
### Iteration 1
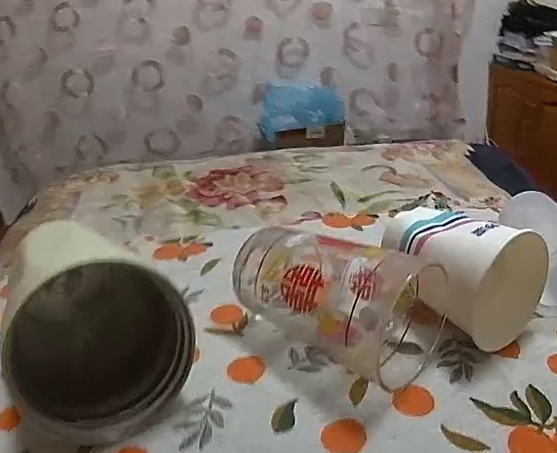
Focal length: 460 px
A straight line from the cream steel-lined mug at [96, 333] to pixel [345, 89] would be 2.04 m long.
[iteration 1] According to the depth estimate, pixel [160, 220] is 1.09 m from the camera.

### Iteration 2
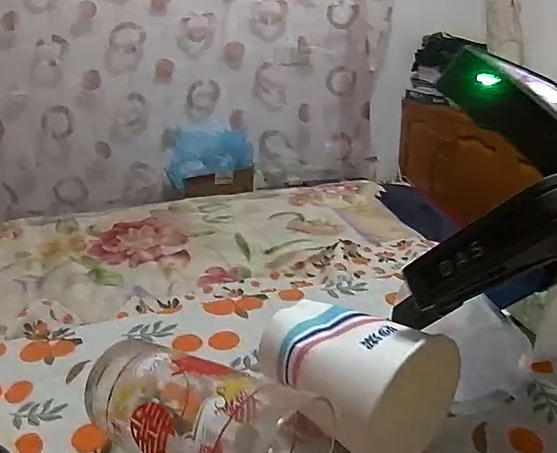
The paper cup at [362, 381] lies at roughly 0.17 m from the camera.
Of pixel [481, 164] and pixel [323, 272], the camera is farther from pixel [481, 164].
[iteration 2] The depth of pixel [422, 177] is 2.22 m.
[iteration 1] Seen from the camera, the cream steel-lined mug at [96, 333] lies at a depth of 0.24 m.
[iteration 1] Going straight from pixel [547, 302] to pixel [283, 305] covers 0.18 m.
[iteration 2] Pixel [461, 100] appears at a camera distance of 0.19 m.
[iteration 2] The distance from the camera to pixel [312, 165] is 2.22 m.
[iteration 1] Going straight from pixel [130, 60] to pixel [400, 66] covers 1.21 m.
